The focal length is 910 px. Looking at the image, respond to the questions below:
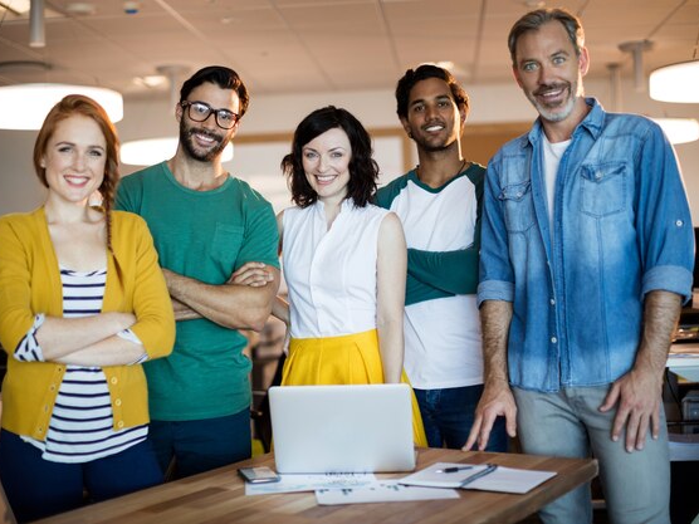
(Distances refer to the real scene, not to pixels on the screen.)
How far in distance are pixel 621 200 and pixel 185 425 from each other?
137 centimetres

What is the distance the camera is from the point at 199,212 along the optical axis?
9.17ft

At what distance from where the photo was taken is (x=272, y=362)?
26.3 feet

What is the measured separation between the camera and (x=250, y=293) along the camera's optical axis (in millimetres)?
2715

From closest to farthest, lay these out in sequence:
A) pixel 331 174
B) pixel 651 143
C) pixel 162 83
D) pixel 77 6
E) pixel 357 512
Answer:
pixel 357 512, pixel 651 143, pixel 331 174, pixel 77 6, pixel 162 83

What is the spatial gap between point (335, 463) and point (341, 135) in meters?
1.12

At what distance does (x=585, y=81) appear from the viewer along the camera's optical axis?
10.1 m

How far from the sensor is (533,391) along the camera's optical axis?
2.47 meters

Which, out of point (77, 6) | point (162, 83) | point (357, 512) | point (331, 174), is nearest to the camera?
point (357, 512)

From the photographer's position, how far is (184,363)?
8.83ft

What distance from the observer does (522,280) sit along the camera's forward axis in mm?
2531

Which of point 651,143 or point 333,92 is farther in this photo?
point 333,92

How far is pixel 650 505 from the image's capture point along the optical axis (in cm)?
234

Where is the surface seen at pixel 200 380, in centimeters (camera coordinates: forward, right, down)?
(267, -44, 35)

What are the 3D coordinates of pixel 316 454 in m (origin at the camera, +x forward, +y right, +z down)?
(2.13, -0.08, 0.45)

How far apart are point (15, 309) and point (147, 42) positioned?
5700mm

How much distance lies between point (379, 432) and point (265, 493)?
0.29 m

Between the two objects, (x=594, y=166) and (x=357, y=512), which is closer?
(x=357, y=512)

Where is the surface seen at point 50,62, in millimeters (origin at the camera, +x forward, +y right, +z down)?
(8109, -2662, -1782)

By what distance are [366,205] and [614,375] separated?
3.06 feet

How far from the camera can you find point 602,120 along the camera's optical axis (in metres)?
2.45

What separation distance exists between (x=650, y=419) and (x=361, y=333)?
2.82 feet

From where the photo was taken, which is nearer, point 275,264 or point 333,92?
point 275,264
